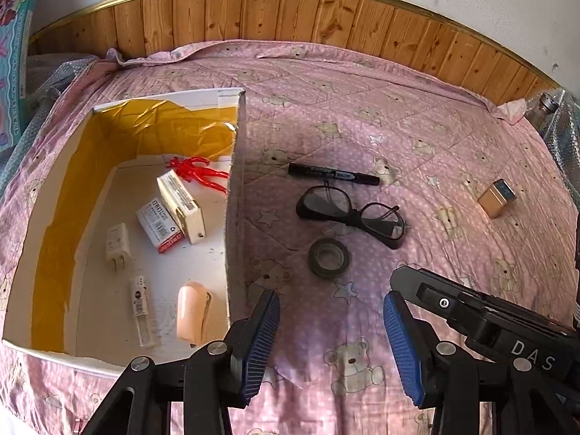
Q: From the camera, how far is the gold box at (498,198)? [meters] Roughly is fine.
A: Approx. 0.39 m.
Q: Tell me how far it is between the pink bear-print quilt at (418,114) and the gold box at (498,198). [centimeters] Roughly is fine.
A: Approx. 28 cm.
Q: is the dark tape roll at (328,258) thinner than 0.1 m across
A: Yep.
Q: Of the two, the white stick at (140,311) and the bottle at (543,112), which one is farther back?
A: The bottle.
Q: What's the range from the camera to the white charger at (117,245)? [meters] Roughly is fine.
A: Approx. 0.24 m.
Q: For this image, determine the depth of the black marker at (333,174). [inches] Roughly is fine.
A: Approx. 15 in.
